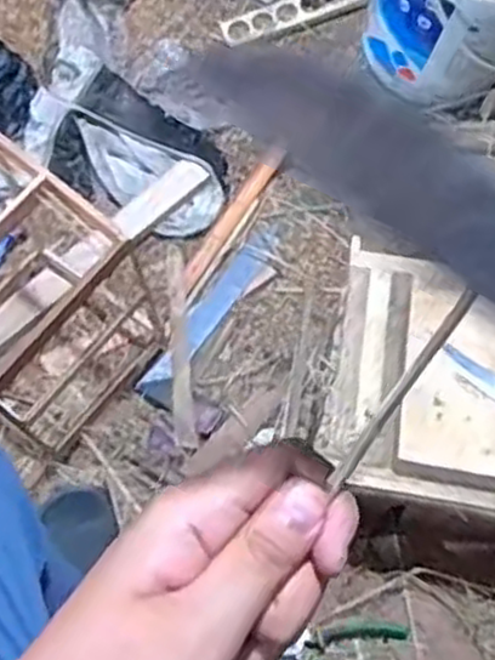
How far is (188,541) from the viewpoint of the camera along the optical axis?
0.915 feet

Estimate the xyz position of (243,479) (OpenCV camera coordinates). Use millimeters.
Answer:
(-2, 50, 287)

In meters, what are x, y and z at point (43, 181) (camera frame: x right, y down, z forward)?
(-0.211, -0.154, 0.843)

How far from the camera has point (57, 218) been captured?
1188 mm

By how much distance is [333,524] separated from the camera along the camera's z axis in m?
0.29

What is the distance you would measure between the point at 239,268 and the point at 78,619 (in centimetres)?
94.8

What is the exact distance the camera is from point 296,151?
0.673 ft

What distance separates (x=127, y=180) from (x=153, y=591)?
1.01 metres

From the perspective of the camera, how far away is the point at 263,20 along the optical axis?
1.39 metres

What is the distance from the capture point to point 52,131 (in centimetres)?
119.8

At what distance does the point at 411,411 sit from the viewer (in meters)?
0.82

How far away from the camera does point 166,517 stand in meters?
0.28

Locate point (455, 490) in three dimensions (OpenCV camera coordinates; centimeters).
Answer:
(19.8, 15.2, 81.8)

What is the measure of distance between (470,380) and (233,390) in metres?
0.40

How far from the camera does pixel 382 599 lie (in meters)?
0.97
